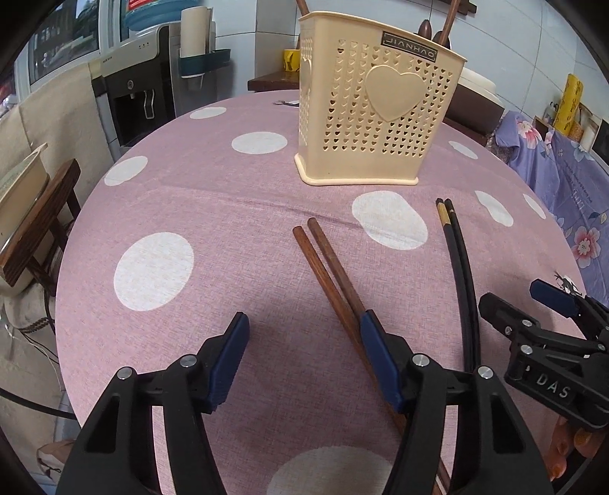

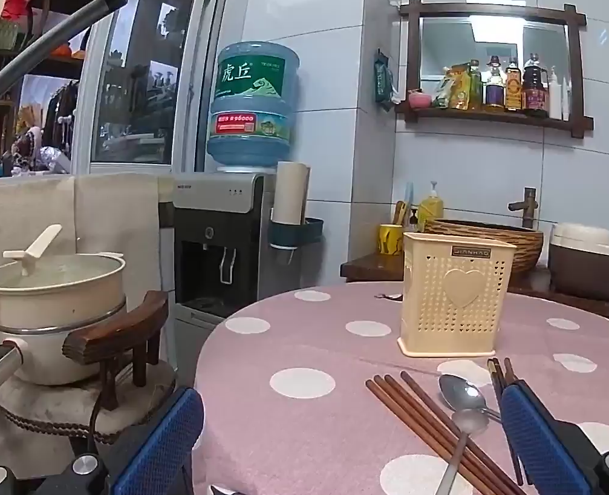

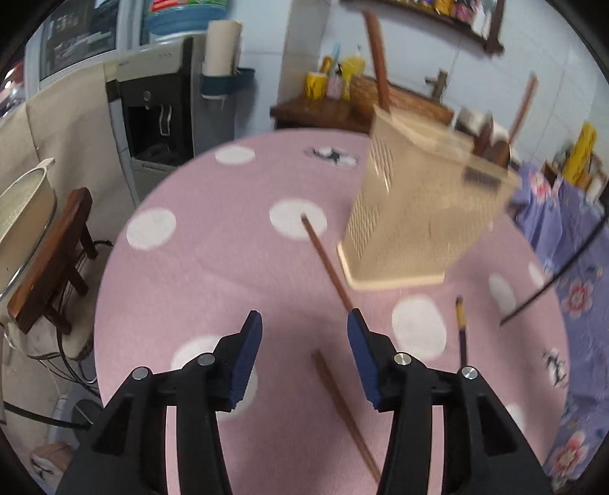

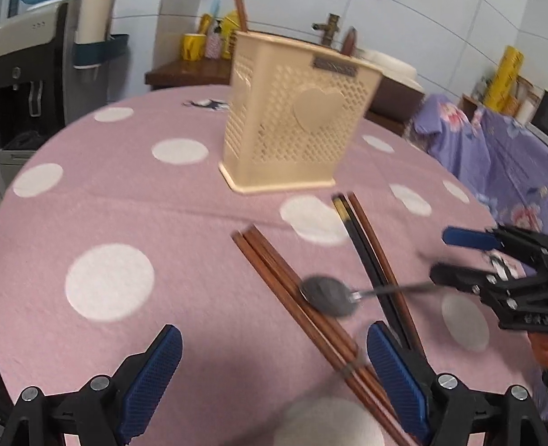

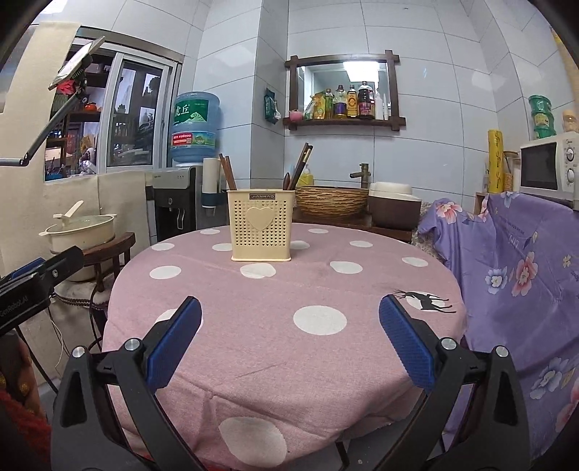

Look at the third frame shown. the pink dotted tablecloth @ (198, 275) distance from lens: 20.9 cm
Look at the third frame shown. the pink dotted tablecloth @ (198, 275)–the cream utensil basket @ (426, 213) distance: 20.6 cm
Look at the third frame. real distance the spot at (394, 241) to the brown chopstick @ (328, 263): 8.3 cm
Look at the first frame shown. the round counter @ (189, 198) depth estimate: 18.8 cm
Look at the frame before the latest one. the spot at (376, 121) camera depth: 74.5 cm
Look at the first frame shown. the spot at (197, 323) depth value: 12.2 cm
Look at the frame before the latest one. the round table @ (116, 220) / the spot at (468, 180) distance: 98.6 cm
